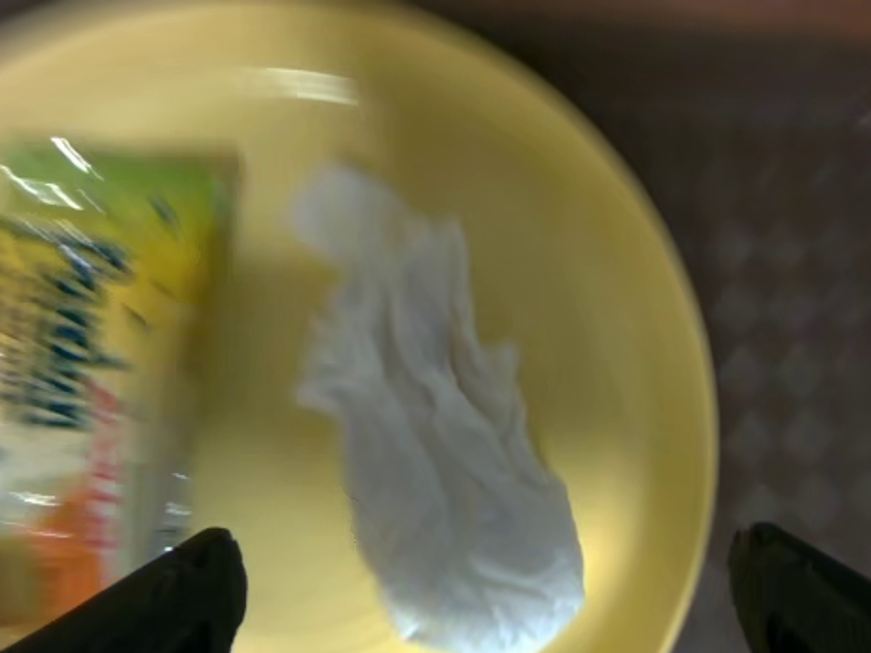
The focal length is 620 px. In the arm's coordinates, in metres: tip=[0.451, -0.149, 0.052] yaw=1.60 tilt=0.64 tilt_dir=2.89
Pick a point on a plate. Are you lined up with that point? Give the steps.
Plate: pixel (309, 84)
Spot straight below the gripper: (439, 521)
Offset right in the picture ≈ -0.034 m
Offset up in the picture ≈ 0.100 m
Picture right, in the arm's axes = (cos(yaw), sin(yaw)) = (cos(1.60), sin(1.60)) = (-0.029, 1.000)
Picture up, in the arm's axes = (-sin(yaw), cos(yaw)) = (-1.000, -0.029)
Move = offset right × picture right + offset up × picture up = -0.034 × (-0.029, 1.000) + 0.100 × (-1.000, -0.029) = (-0.099, -0.037) m
Goal = tip + move = (0.451, -0.149) + (-0.099, -0.037) = (0.352, -0.186) m
Distance to move = √((-0.099)² + (-0.037)²) = 0.106 m
Lined up (within 0.02 m)? 0.106 ≥ 0.02, so no
